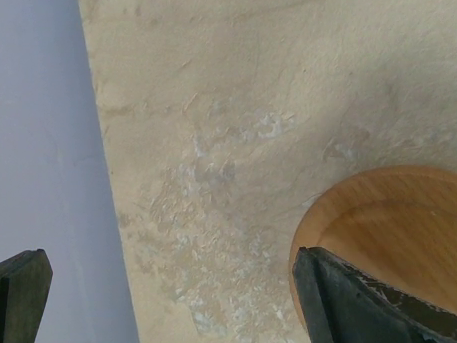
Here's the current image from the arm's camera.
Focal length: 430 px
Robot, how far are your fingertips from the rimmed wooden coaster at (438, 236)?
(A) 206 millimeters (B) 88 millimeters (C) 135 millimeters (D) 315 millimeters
(B) 88 millimeters

